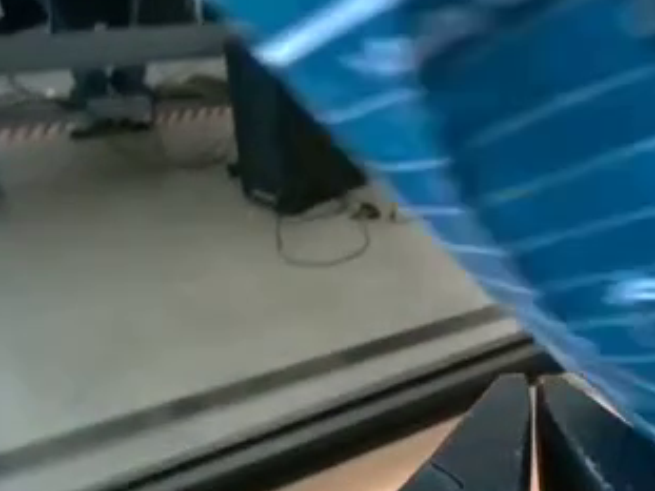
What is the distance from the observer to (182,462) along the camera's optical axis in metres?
0.282

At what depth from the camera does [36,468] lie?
4.873 feet

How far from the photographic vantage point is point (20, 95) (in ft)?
9.398

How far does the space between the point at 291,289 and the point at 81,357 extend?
55.4 cm

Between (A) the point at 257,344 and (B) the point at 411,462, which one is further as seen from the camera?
(A) the point at 257,344

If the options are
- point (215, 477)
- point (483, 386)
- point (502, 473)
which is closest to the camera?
point (502, 473)

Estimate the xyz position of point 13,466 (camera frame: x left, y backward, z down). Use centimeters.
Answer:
(61.7, -149.8, 44.8)

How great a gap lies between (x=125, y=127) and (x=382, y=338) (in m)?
1.918

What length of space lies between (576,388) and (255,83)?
7.254 feet

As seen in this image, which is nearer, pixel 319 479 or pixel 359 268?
pixel 319 479

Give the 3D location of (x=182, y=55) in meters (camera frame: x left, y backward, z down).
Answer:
(0.507, -2.678, -0.684)

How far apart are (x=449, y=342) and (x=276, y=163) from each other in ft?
2.995

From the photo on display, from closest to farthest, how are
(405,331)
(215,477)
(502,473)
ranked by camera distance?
1. (502,473)
2. (215,477)
3. (405,331)

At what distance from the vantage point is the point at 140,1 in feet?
8.898

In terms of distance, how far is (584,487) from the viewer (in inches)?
2.76

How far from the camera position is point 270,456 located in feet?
0.903

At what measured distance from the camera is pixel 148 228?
7.887 feet

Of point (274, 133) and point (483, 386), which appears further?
point (274, 133)

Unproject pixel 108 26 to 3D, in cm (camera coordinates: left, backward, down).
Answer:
(75.8, -269.4, -77.8)

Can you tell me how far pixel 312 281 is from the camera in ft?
6.687

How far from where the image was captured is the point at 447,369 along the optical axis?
1.009 feet

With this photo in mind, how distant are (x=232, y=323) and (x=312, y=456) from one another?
5.338 ft

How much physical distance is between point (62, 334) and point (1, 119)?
1.208 m
